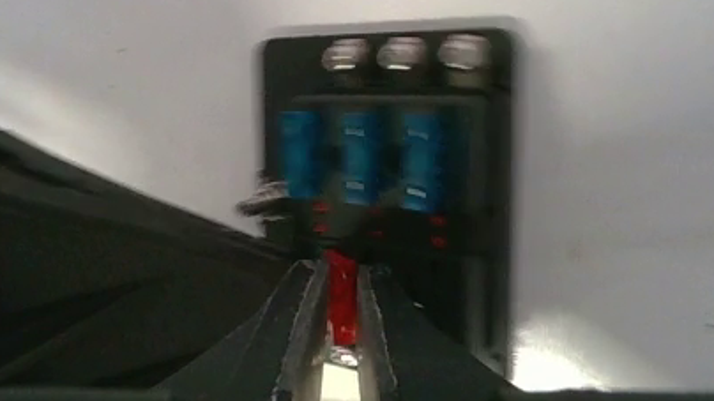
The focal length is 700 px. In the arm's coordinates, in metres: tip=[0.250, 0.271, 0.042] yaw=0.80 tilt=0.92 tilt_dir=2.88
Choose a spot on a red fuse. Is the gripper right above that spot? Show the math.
Red fuse: at (341, 267)
Spot straight below the gripper: (326, 277)
Offset right in the image ≈ 0.004 m
Offset up in the image ≈ 0.003 m
Image right, in the arm's axes = (cos(yaw), sin(yaw)) = (cos(0.80), sin(0.80)) = (0.697, 0.717)
Image up, in the arm's axes = (-sin(yaw), cos(yaw)) = (-0.717, 0.697)
Move = offset right × image right + offset up × image up = 0.004 × (0.697, 0.717) + 0.003 × (-0.717, 0.697) = (0.001, 0.005) m
New position = tip + move = (0.250, 0.271) + (0.001, 0.005) = (0.251, 0.276) m
Distance to move = √(0.001² + 0.005²) = 0.005 m
Lined up (within 0.02 m)? 0.005 < 0.02, so yes
